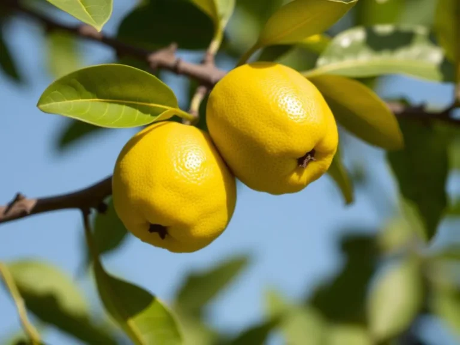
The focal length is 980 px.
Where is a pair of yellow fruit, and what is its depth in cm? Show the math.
Position in the image: (244, 138)
Endpoints: (120, 217), (323, 99)
Span in the image = √((323 - 120)² + (217 - 99)²) = 235 px
True span ≈ 12.4 cm
Distance from the camera = focal length · true span / span in the image = 980 · 12.4 / 235 = 51.7 cm
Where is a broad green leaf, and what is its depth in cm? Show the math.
Position in the image: (111, 97)
Endpoints: (42, 94), (176, 100)
Span in the image = √((176 - 42)² + (100 - 94)²) = 134 px
True span ≈ 7.1 cm
Distance from the camera = focal length · true span / span in the image = 980 · 7.1 / 134 = 51.9 cm
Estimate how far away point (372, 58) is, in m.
0.653
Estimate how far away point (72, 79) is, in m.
0.509
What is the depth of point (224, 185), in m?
0.525
